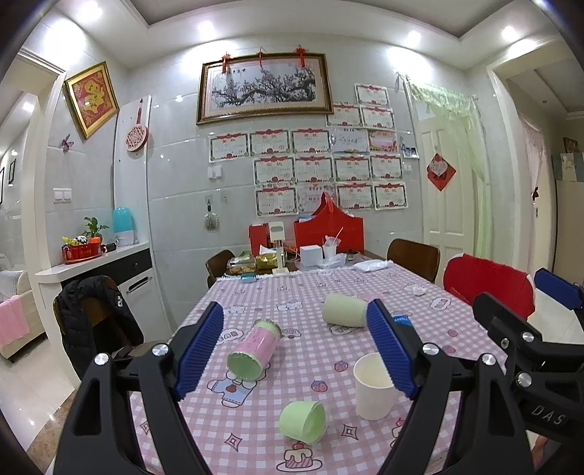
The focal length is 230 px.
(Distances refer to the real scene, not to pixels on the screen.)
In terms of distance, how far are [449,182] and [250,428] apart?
2.57 meters

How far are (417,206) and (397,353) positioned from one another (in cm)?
173.0

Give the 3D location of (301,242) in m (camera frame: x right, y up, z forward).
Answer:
(0.048, 0.009, 1.321)

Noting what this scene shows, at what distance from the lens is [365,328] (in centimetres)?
49.0

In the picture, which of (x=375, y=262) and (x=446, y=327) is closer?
(x=446, y=327)

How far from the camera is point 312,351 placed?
42.9cm

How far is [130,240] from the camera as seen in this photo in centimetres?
129.9

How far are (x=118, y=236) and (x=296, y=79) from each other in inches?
66.13

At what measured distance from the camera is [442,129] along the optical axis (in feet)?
5.94

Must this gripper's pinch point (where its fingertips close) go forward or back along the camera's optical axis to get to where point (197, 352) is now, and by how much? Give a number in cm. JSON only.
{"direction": "back", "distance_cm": 5.2}

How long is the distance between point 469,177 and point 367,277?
1.89 m

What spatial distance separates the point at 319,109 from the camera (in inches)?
53.26

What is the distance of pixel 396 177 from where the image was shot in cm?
147.4

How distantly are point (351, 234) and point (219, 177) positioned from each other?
3.035 ft

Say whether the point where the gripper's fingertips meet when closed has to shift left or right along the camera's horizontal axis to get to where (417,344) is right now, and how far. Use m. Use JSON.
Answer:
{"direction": "right", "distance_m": 0.050}

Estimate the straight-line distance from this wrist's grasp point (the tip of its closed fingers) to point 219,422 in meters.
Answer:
0.28

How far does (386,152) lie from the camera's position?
1.44 meters

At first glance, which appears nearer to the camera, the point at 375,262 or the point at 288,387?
the point at 288,387

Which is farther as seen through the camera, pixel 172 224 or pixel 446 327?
pixel 172 224

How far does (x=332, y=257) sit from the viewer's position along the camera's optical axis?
1114mm

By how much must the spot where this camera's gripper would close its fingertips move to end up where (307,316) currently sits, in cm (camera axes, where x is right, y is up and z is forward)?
(3.7, -16.1, 45.7)

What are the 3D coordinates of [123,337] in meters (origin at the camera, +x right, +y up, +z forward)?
(-0.871, -0.479, 0.831)

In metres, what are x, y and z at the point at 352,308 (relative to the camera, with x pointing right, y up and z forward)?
(0.134, -0.147, 0.484)

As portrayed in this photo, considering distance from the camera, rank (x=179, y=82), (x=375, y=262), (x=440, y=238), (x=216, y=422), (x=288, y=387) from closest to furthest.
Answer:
(x=216, y=422) → (x=288, y=387) → (x=375, y=262) → (x=179, y=82) → (x=440, y=238)

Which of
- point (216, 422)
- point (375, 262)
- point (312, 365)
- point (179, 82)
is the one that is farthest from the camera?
point (179, 82)

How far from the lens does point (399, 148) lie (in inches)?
56.79

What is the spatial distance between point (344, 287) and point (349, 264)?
0.27 metres
